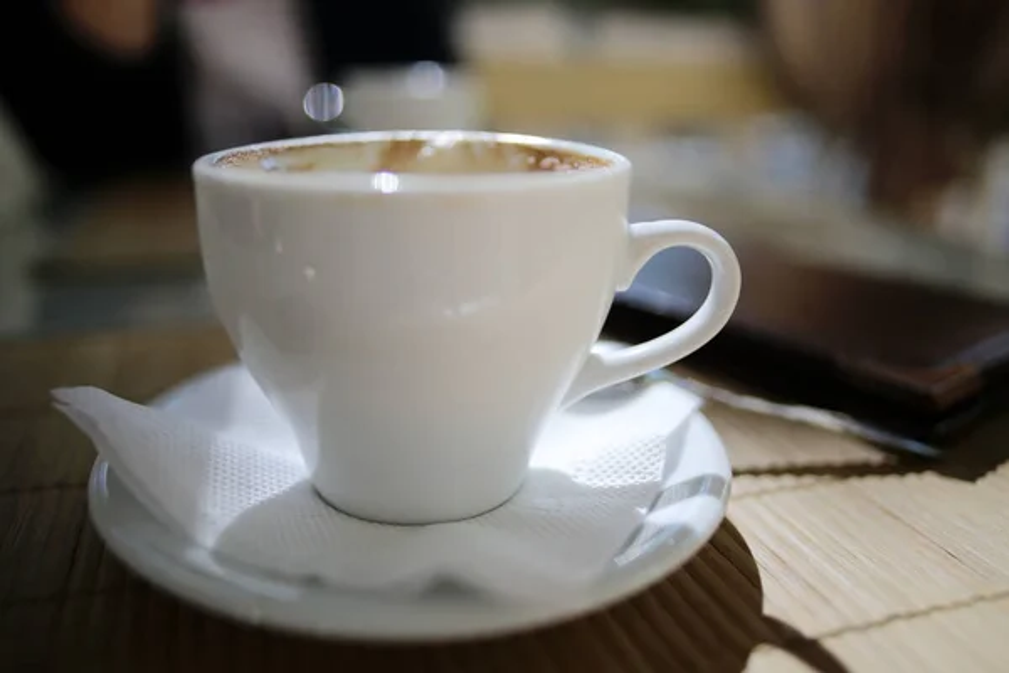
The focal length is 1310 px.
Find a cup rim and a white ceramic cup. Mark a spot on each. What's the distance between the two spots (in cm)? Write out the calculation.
Cup rim: at (411, 180), depth ≈ 27.5 cm
White ceramic cup: at (436, 313), depth ≈ 27.2 cm
Gap across the image ≈ 2.8 cm
Depth gap = 27.5 − 27.2 = 0.3 cm
Distance = √(gap across the image² + depth gap²) = √(2.8² + 0.3²) = 2.8 cm
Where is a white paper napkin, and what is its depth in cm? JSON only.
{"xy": [352, 552], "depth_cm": 27.6}
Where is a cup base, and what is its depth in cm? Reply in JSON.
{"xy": [412, 519], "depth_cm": 29.5}
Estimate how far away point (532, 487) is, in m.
0.311
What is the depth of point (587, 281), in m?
0.293
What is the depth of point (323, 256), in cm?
26.9
